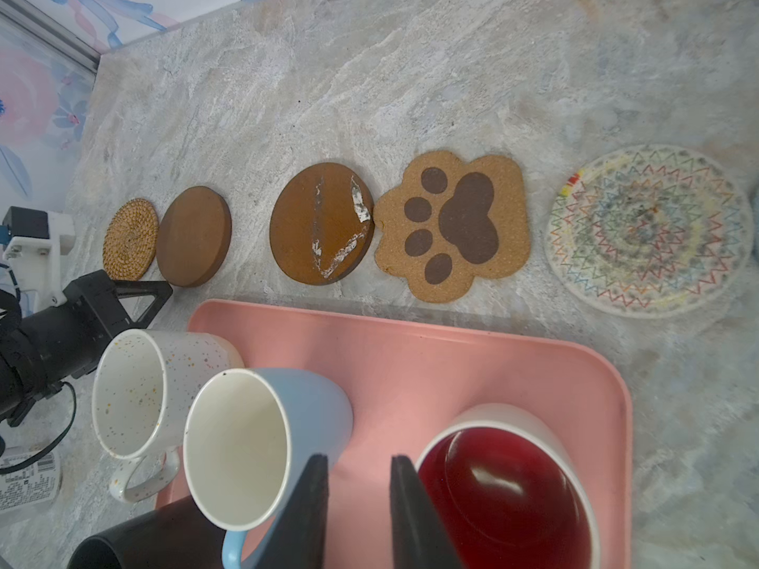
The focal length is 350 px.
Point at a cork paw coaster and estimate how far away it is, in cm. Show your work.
Position in the image: (453, 221)
Opposite edges: (379, 227), (527, 225)
Span in pixels = √((527 − 379)² + (227 − 225)²) = 148 px
Actual span ≈ 12.0 cm
Distance from the camera = focal length × actual span ÷ span in pixels = 350 × 12.0 ÷ 148 = 28.4 cm
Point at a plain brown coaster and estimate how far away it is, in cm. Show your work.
Position in the image: (320, 221)
Opposite edges: (302, 282), (342, 165)
Span in pixels = √((342 − 302)² + (282 − 165)²) = 124 px
Actual span ≈ 11.1 cm
Distance from the camera = focal length × actual span ÷ span in pixels = 350 × 11.1 ÷ 124 = 31.3 cm
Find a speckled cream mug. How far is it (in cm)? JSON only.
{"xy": [169, 381], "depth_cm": 25.9}
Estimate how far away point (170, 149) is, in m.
0.47
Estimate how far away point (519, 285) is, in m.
0.26
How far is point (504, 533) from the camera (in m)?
0.23
